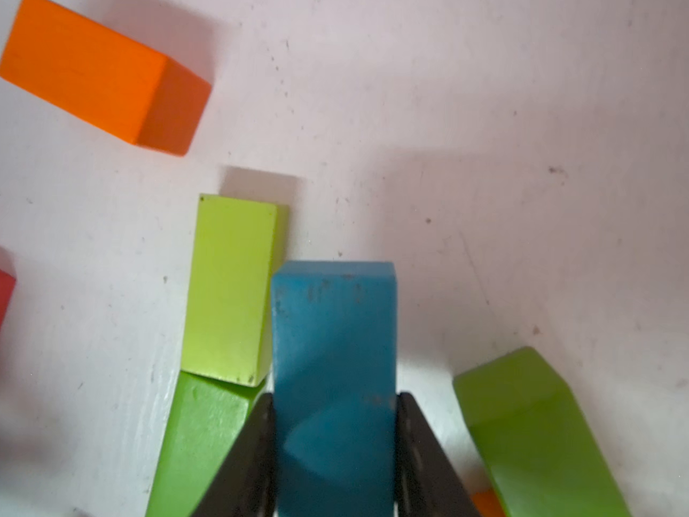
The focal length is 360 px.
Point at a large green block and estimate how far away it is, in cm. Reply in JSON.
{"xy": [211, 405], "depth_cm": 12.7}
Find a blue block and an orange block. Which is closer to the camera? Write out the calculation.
Blue block: at (333, 300), depth ≈ 8.1 cm
Orange block: at (115, 83), depth ≈ 11.5 cm
Depths: 8.1 < 11.5
Closer: blue block
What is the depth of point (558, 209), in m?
0.12
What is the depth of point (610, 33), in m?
0.12
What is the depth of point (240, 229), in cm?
12.3
